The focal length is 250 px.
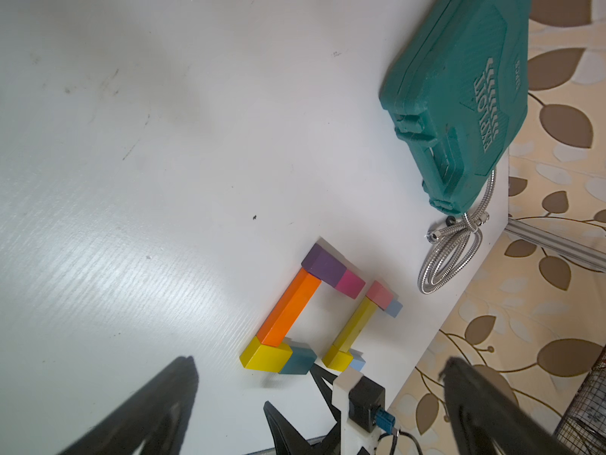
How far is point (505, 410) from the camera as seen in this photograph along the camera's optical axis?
0.06 m

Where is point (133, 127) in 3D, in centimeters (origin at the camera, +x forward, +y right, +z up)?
(16.0, -10.1, 5.6)

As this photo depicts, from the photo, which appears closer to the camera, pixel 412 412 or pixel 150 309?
pixel 150 309

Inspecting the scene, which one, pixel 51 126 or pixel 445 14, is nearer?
pixel 51 126

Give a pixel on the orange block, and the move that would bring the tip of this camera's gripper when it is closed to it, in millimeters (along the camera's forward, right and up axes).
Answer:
(290,308), offset (190, -20, -34)

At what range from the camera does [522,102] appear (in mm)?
331

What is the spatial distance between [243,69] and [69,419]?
0.919 ft

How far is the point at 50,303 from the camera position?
17.2 centimetres

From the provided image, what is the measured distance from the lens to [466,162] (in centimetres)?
31.0

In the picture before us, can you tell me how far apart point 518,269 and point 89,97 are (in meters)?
1.00

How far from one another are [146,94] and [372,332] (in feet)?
1.51

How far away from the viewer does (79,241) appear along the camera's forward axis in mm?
168

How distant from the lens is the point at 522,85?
1.022ft

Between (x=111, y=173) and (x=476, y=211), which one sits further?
(x=476, y=211)

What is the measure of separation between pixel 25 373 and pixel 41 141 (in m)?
0.14

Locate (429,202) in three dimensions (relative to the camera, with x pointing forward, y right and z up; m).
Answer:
(0.401, 0.208, 0.038)

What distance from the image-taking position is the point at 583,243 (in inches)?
25.32

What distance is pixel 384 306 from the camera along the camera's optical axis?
1.371 ft
